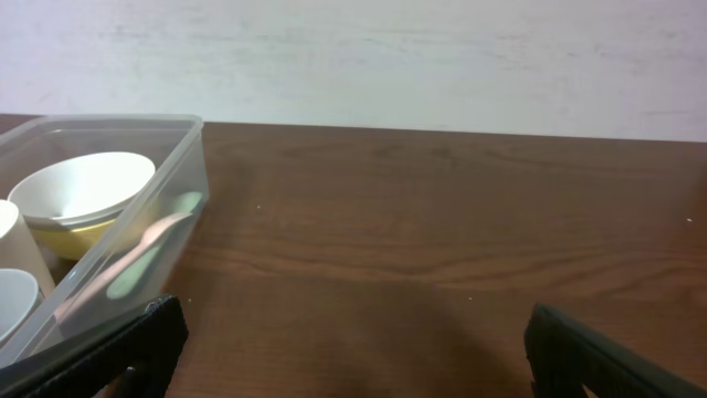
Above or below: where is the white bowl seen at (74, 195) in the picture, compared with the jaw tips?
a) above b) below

a

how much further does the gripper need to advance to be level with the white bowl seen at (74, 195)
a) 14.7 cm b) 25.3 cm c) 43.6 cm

b

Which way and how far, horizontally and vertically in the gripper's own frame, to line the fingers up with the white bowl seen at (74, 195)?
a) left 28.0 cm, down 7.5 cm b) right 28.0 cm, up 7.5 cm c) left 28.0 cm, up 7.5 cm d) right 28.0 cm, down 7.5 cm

a

